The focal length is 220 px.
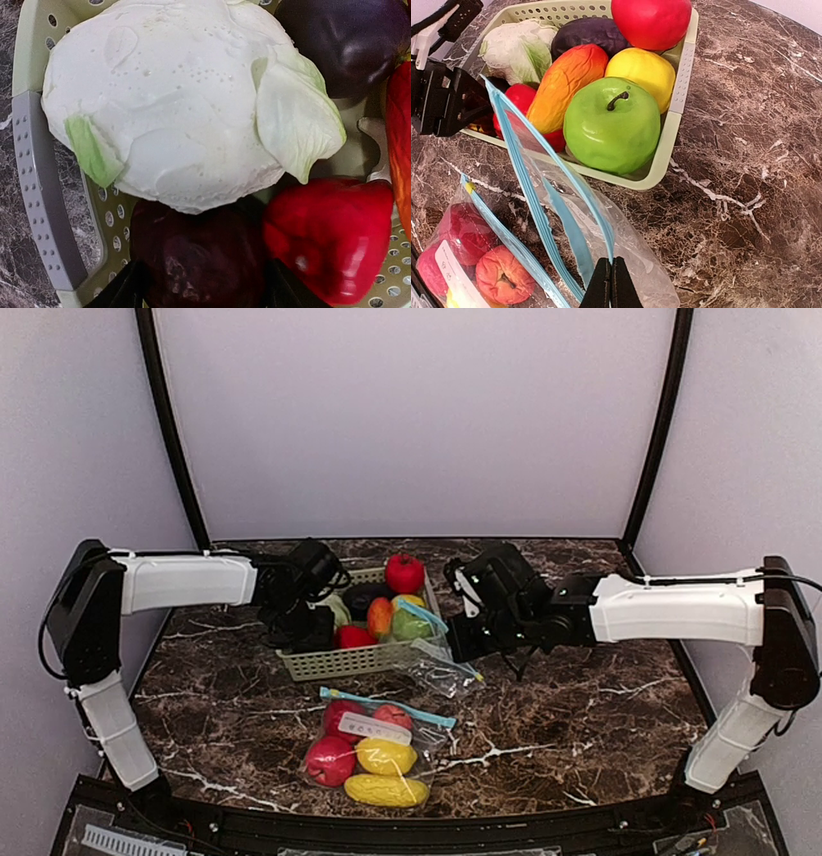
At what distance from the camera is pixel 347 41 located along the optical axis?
73 millimetres

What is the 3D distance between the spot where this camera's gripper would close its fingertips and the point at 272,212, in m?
0.044

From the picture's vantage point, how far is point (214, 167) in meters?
0.068

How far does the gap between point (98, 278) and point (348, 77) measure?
0.510 ft

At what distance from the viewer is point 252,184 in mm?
77

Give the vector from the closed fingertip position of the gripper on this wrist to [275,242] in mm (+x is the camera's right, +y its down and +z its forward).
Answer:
(35, -11, 6)

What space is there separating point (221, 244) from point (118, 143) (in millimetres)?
54

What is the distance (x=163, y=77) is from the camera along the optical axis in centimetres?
6.2

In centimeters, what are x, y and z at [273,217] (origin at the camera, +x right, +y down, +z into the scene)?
(3.6, 3.1, 10.2)

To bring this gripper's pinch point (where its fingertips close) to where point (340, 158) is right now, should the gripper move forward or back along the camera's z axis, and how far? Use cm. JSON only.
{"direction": "forward", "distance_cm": 5.1}

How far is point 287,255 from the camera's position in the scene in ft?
0.298

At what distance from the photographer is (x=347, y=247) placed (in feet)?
0.231

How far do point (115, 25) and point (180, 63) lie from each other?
27 mm

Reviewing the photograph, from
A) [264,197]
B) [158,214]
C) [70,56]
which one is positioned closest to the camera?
[70,56]

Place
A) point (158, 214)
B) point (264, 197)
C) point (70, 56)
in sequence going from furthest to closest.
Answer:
point (264, 197), point (158, 214), point (70, 56)

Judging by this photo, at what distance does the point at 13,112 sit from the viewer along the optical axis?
0.064 m

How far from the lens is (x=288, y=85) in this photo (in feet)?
0.228

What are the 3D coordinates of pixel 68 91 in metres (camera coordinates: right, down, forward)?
(-0.044, -0.021, 0.063)

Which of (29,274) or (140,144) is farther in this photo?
(29,274)

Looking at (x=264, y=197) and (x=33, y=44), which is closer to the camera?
(x=33, y=44)

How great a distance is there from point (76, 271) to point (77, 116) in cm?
6.6

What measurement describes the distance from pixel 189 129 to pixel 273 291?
0.256 ft

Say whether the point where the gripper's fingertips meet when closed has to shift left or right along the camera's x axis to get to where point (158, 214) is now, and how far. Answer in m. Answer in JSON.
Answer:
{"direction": "left", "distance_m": 0.020}

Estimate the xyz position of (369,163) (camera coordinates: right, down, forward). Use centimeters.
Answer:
(13.7, 0.7, 14.2)

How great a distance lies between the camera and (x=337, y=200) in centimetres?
8.1

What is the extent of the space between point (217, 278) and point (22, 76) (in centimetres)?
11.1
